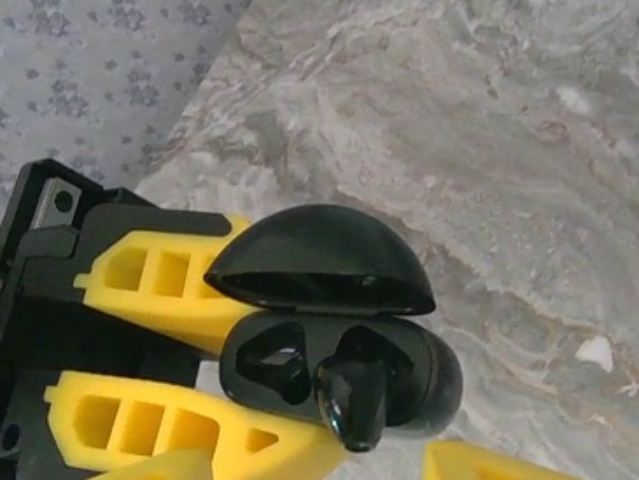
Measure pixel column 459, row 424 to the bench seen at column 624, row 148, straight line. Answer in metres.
About 0.201 m.
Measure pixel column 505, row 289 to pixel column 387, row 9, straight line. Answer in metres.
About 0.316 m.
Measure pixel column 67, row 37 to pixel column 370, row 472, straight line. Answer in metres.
About 0.541 m.
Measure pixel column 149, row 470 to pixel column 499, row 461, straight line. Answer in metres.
About 0.043 m.
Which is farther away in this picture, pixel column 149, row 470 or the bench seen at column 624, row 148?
The bench seen at column 624, row 148 is farther.
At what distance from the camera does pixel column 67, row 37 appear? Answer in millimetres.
Maybe 709 mm.
